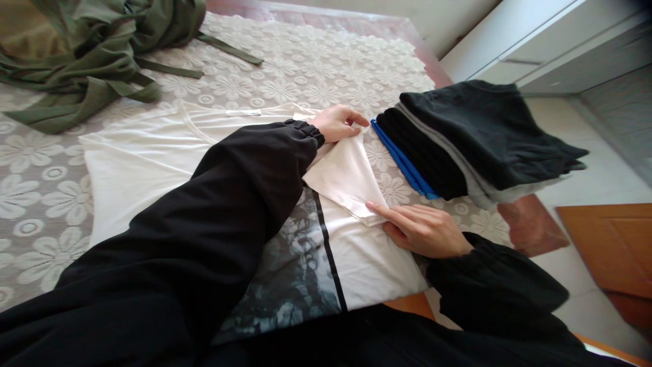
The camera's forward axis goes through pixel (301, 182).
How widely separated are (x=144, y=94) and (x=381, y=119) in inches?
17.59

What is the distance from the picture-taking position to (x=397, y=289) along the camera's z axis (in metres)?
0.25

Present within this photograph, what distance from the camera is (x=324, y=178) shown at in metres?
0.28

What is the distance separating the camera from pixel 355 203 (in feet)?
0.92

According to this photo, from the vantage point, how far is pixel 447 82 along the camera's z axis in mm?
458

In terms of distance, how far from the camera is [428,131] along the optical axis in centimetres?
28.3

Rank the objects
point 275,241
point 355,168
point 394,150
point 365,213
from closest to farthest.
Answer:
point 275,241 → point 365,213 → point 355,168 → point 394,150

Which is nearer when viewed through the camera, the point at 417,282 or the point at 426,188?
the point at 417,282

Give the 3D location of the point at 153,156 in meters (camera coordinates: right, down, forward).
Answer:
(-0.242, -0.057, 0.260)

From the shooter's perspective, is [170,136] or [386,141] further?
[386,141]

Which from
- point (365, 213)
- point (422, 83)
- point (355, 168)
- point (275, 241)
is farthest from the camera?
point (422, 83)

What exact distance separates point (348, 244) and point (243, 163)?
230 millimetres

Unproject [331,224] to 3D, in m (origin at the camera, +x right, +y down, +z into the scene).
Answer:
(0.050, 0.090, 0.264)

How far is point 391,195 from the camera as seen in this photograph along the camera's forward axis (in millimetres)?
305

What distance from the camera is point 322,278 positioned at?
23.7cm

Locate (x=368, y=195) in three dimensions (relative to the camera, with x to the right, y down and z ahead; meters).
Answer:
(0.122, 0.030, 0.286)

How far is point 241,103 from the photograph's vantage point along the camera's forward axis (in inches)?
12.71

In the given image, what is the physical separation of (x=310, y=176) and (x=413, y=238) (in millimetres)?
196

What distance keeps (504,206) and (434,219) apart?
286 millimetres

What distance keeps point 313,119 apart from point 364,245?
287mm

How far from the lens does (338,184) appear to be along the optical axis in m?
0.29

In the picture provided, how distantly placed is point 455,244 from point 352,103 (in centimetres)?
40.0

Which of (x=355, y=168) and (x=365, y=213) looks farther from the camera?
(x=355, y=168)
